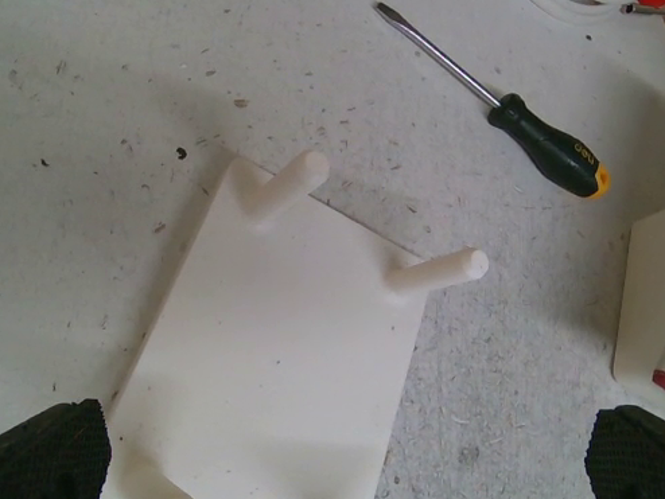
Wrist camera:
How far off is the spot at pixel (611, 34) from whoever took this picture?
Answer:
17.7 in
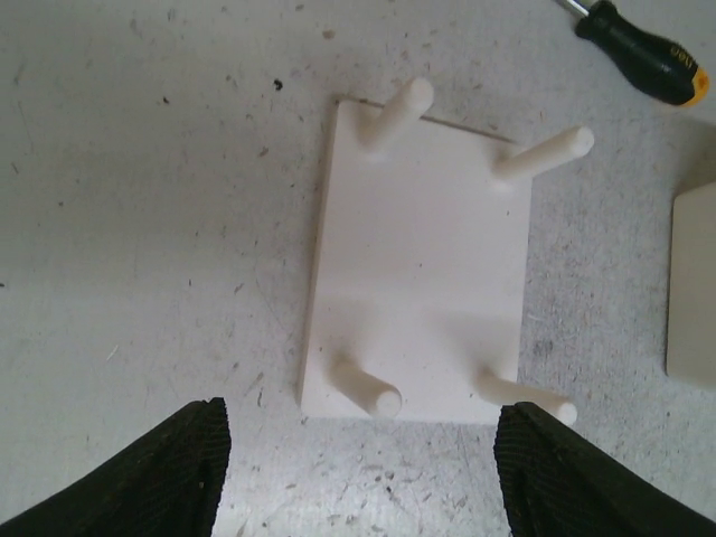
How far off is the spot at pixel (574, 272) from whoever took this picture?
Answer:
10.9 in
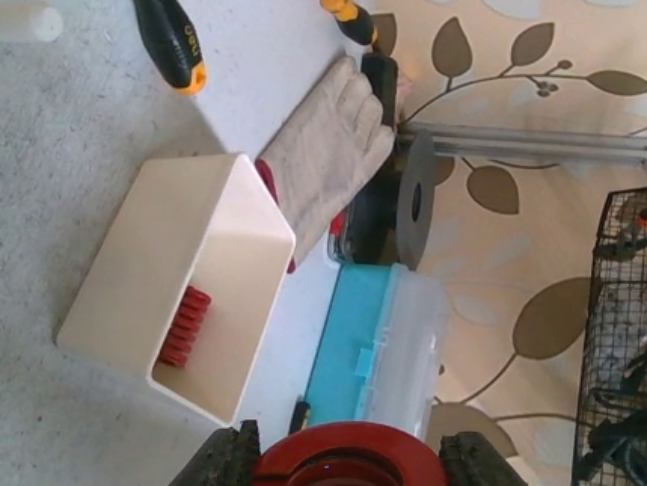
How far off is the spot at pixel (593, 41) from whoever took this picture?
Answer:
26.7 in
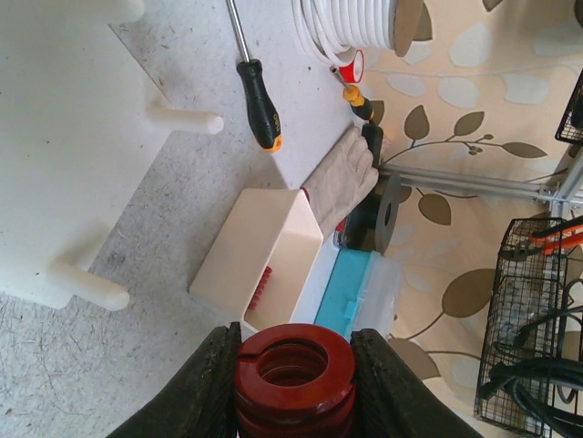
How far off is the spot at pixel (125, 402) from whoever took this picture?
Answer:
11.8 in
